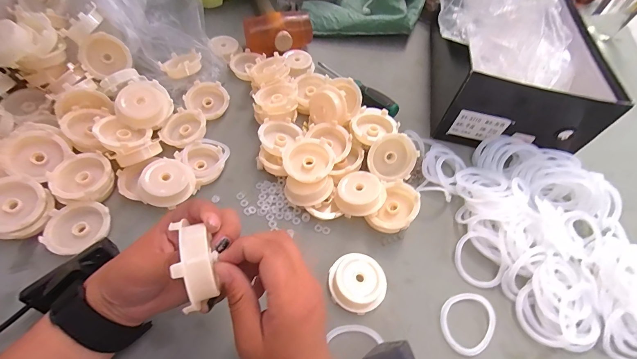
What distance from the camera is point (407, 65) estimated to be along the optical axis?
0.533m

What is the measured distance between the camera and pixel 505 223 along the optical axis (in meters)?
0.342

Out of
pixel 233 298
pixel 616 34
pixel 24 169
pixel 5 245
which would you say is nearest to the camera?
pixel 233 298

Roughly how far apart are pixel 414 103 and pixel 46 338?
19.33 inches

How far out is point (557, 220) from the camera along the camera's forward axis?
1.147 feet

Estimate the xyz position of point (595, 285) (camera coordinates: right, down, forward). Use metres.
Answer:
(0.289, 0.110, 0.318)

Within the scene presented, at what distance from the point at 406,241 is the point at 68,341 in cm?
31.6

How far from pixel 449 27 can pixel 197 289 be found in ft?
1.302

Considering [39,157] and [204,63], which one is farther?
[204,63]

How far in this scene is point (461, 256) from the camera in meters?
0.345

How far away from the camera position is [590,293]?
0.315 metres

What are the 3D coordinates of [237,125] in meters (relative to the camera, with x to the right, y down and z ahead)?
(-0.114, -0.075, 0.427)

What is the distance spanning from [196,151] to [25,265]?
20.2cm

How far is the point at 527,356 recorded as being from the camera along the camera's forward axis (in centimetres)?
29.7

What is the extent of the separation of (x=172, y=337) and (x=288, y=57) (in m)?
0.409

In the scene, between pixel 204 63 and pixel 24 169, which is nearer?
pixel 24 169

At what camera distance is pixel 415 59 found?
550 mm

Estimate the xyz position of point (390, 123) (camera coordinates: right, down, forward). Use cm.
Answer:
(9.3, -7.3, 39.4)

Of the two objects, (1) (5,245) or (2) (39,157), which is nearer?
(1) (5,245)

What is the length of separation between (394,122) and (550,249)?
224 millimetres

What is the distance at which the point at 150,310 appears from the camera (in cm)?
25.0

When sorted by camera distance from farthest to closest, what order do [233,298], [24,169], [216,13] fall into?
[216,13], [24,169], [233,298]

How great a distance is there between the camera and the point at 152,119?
14.80 inches
